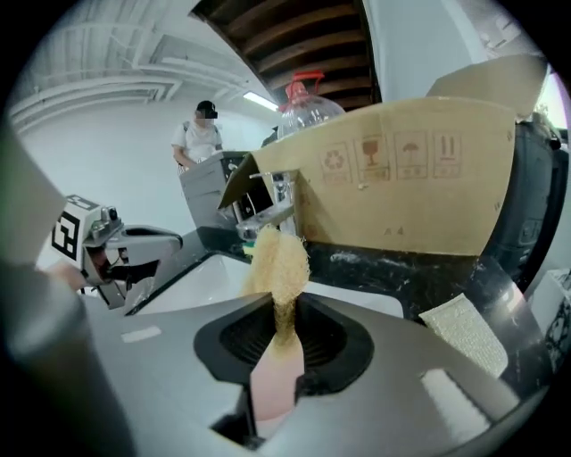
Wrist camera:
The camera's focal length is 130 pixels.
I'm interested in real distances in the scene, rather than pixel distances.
How much is the distance from the point at (378, 222) to the point at (199, 257)?
=> 17.0 inches
What's farther from the viewpoint: the point at (273, 219) or the point at (221, 108)?
=> the point at (221, 108)
Is the point at (264, 221) nearer than 12 inches to the camera or not? True or false?
=> true
